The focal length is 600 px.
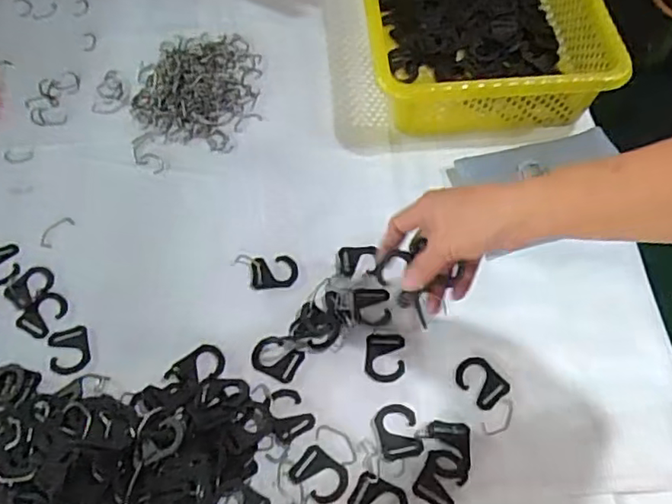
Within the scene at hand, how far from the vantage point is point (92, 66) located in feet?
2.39

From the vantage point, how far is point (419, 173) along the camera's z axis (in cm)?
64.3

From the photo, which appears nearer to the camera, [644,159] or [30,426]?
[644,159]

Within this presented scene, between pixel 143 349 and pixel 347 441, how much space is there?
20.3 centimetres

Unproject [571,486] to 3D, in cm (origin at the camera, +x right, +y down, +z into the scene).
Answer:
(18.7, 18.7, 47.7)

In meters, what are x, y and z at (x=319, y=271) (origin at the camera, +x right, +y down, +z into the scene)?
(-0.016, 0.019, 0.582)

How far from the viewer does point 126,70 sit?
72.3cm

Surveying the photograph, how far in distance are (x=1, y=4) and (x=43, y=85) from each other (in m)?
0.17

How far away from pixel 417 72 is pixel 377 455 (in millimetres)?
444

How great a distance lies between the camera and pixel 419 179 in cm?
63.9

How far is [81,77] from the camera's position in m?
0.72

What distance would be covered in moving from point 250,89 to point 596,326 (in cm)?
45.8

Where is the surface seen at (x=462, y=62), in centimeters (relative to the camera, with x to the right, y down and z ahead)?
(15.1, -22.7, 71.5)

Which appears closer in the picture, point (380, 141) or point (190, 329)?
point (190, 329)

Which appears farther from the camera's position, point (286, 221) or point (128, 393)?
point (286, 221)

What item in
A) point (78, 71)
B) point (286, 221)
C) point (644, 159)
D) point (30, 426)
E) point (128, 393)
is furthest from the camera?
point (78, 71)

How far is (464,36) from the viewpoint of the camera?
2.394 ft

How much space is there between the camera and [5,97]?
692 millimetres

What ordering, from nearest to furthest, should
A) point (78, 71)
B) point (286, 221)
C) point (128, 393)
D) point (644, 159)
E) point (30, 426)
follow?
point (644, 159), point (30, 426), point (128, 393), point (286, 221), point (78, 71)

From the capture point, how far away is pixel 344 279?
57.2 cm

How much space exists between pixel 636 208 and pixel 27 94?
0.66 meters

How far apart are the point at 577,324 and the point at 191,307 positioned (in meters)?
0.36

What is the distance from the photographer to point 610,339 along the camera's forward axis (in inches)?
21.12
